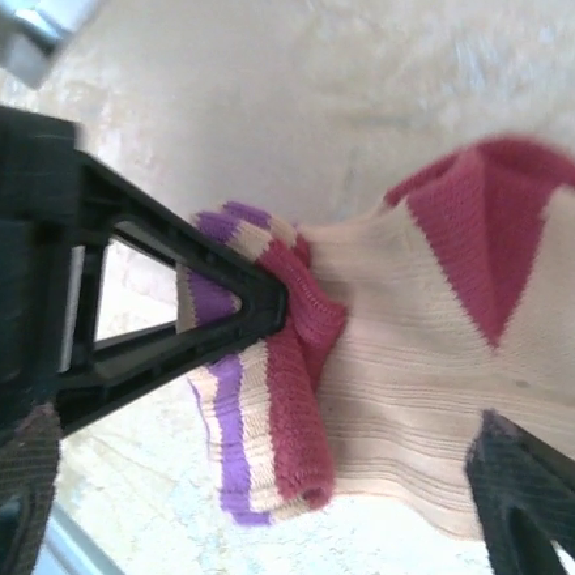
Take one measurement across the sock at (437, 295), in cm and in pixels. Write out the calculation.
True span: about 10.3 cm
Edge pixels: (437, 162), (437, 527)
Apparent span = 527 - 162 = 365 px
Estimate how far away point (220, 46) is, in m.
0.207
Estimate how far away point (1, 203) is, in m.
0.085
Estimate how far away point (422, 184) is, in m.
0.143
